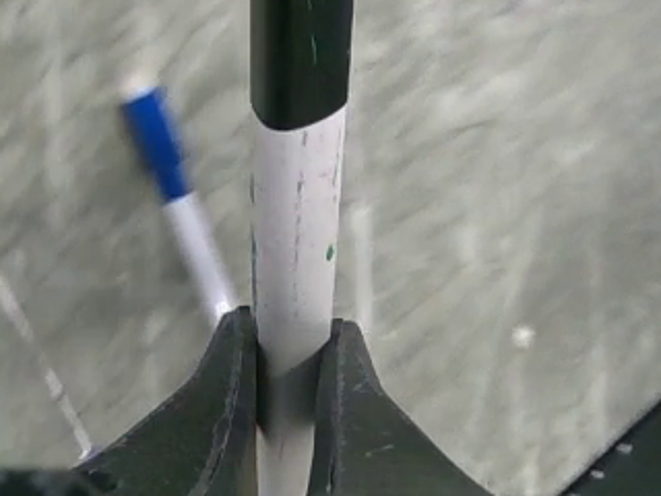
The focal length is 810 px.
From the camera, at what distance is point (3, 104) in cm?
22.9

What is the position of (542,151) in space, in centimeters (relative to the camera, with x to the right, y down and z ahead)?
(9.0, -4.1, 34.3)

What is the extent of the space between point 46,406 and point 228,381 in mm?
149

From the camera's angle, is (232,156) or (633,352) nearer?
(232,156)

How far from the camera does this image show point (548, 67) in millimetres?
344

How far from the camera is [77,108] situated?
24.0 cm

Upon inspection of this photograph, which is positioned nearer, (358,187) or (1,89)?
(1,89)

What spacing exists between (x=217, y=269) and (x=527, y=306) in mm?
146

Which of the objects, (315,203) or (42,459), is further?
(42,459)

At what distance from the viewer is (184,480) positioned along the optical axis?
0.076 meters

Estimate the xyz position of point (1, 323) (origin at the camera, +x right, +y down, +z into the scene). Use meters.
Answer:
(-0.094, 0.021, 0.230)

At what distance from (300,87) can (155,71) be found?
0.550 ft

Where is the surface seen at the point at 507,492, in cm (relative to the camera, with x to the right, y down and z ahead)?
(7.3, 10.2, 33.6)

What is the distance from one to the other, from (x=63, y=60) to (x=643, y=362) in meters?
0.290

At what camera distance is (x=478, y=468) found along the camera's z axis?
12.87 inches

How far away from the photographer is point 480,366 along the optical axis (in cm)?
32.7

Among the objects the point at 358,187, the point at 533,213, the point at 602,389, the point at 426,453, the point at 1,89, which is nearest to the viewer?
the point at 426,453

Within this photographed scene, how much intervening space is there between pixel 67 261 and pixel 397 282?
122mm

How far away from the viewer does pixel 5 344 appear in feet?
0.757

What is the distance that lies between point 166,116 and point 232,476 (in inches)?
7.04

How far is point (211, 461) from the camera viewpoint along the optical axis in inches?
3.23

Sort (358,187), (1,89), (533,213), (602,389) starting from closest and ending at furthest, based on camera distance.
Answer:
(1,89), (358,187), (533,213), (602,389)

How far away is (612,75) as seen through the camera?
0.366m
